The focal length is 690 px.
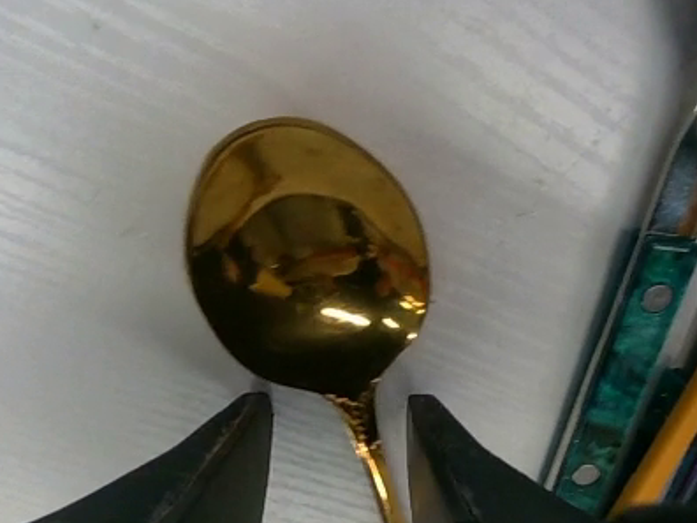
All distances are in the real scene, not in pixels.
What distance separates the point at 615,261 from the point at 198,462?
0.092 m

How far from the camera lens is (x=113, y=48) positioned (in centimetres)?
11.6

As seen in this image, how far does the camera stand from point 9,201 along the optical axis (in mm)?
123

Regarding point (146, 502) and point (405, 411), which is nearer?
point (146, 502)

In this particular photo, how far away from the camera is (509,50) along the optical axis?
122mm

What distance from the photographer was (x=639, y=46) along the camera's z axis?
4.90 inches

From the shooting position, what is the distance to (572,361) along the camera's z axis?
0.149m

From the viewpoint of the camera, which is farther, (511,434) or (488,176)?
(511,434)

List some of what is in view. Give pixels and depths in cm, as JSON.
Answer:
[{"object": "gold spoon", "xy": [308, 272], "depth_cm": 11.3}]

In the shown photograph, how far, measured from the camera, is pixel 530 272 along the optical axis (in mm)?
139

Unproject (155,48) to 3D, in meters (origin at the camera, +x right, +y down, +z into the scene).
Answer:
(-0.031, -0.035, 0.116)

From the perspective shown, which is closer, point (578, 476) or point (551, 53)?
point (551, 53)

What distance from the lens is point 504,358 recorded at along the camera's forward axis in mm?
147

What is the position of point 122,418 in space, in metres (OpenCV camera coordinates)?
(-0.047, 0.033, 0.142)

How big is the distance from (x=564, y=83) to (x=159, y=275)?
82 millimetres

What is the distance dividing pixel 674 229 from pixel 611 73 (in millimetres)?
32

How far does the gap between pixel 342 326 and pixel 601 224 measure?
0.058 metres

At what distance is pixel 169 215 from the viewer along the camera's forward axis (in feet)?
0.417
